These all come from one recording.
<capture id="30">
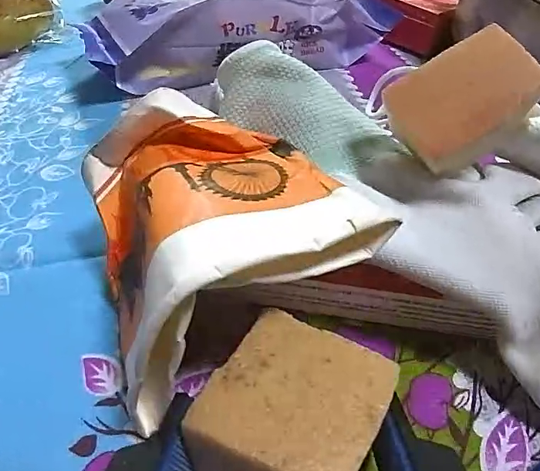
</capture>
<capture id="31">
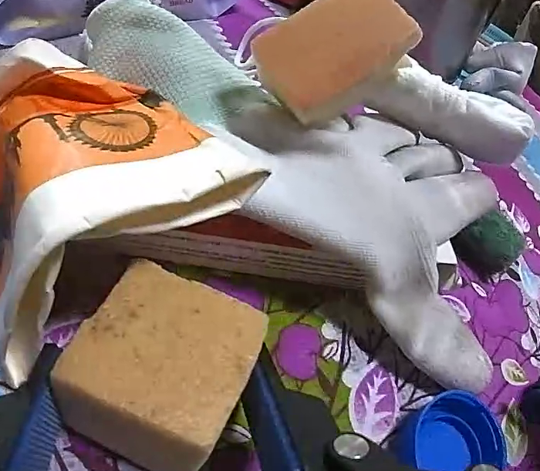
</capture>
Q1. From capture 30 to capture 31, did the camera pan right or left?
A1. right

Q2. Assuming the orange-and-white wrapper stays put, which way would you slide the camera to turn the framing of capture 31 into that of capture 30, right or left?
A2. left

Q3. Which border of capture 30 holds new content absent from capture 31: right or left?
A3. left

